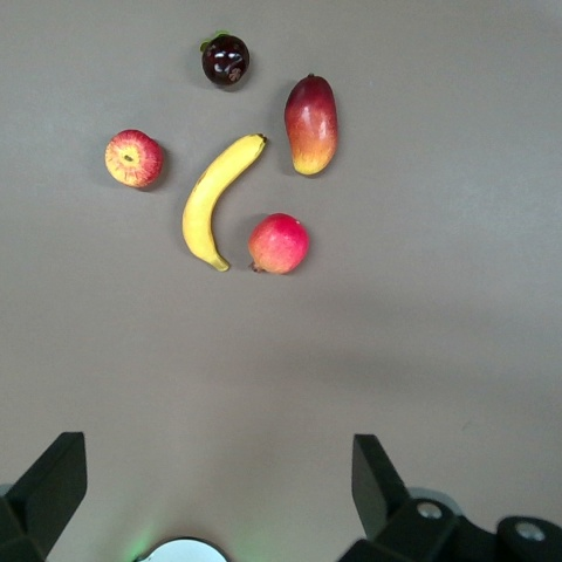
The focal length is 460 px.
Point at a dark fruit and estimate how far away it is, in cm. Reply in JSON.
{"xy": [224, 53], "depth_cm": 56.0}
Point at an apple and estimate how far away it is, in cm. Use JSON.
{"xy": [132, 152], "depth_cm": 56.7}
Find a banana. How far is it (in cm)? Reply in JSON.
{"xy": [245, 151], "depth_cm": 59.2}
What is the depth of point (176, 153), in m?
0.630
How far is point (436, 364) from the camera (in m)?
0.671
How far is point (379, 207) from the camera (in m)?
0.636
